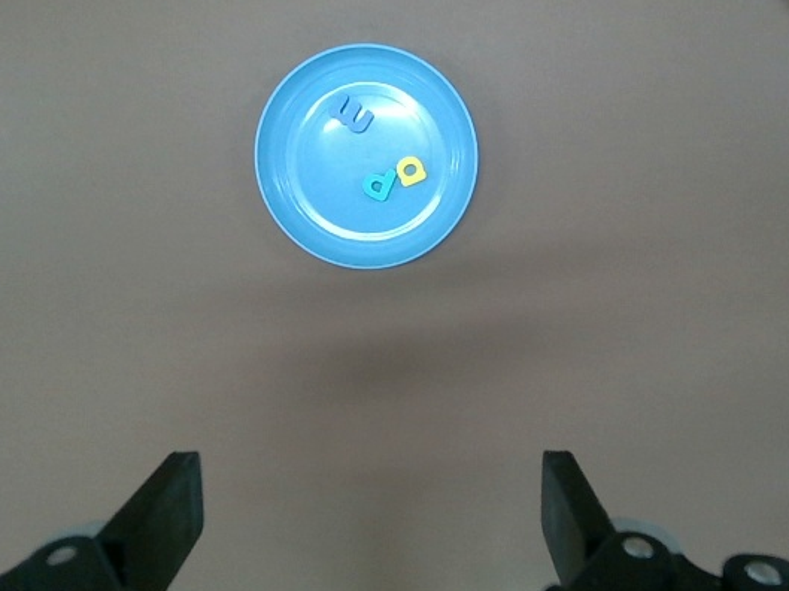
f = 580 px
Operator: For the blue plate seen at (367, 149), what's the left/right correction for the gripper?
(a) left: 1 inch
(b) right: 1 inch
Robot: a
Operator: Along the approach direction, how far must the gripper still advance to reach the blue plate?
(a) 3 inches
(b) 15 inches
(c) 7 inches
Robot: b
